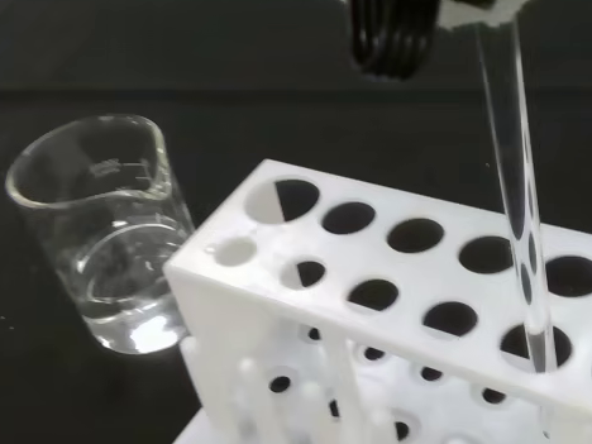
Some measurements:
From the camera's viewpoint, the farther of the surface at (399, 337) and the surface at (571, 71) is the surface at (571, 71).
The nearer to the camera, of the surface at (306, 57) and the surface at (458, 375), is the surface at (458, 375).
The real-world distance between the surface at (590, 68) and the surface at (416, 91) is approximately 11 centimeters.
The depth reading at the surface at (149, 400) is 36 centimeters.
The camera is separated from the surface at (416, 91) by 52 centimeters.
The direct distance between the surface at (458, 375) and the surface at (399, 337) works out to 2 centimeters.
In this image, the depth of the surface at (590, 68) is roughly 50 centimeters.
